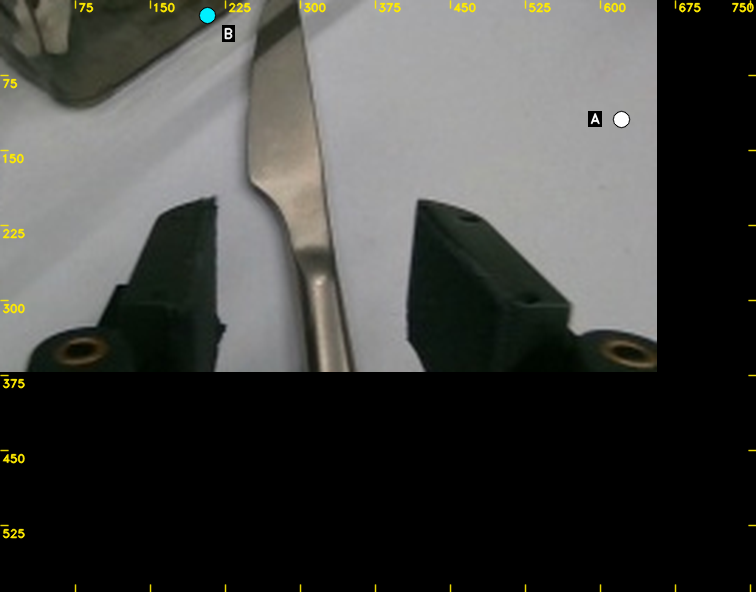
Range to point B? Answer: Estimated at 8.0 inches.
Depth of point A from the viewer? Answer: Roughly 8.1 inches.
